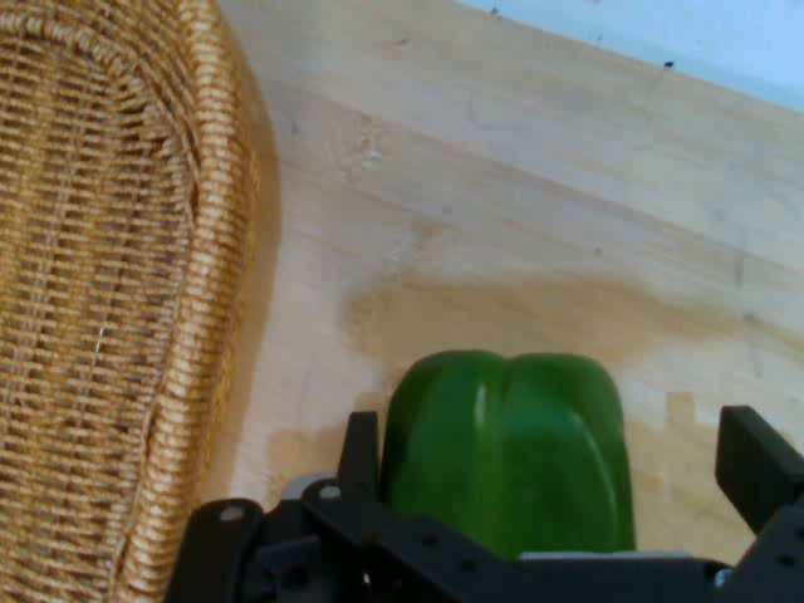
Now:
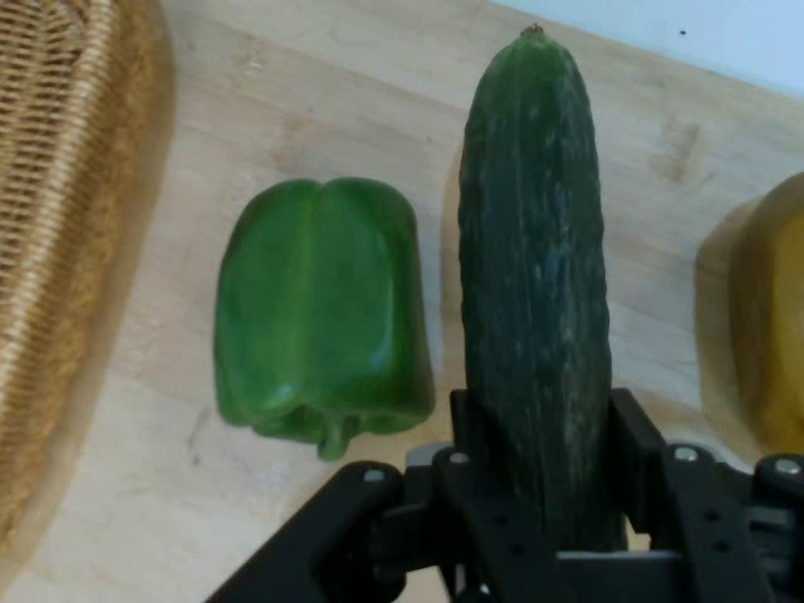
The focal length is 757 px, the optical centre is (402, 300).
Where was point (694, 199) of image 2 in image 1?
out of view
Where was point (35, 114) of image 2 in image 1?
[114, 219]
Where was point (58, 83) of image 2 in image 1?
[139, 179]
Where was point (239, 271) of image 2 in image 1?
[407, 486]
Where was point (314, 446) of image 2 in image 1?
out of view
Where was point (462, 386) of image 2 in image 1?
hidden
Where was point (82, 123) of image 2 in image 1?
[205, 306]
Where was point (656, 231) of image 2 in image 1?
out of view
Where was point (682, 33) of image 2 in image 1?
out of view
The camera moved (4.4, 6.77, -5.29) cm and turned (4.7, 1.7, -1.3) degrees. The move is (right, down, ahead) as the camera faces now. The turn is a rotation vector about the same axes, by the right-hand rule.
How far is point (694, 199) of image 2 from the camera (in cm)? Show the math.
Same point in image 1: out of view, so can't triangulate
Estimated depth ≈ 27.2 cm
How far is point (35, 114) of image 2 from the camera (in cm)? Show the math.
Same point in image 1: (114, 219)
Lens distortion: small
Without the rotation = (114, 219) rotated by (-4.7, -1.7, 1.3) degrees = (91, 274)
Disparity in y = 274 - 114 = 160 px
Pixels from centre = 274 - 300 = -26 px
Depth = (focal length · move down - pixels from centre · move ahead) / disparity = (757 · 6.77 - (-26) · (-5.29)) / 160 = (5124.89 - 137.54) / 160 = 4987.35 / 160 = 31.2 cm
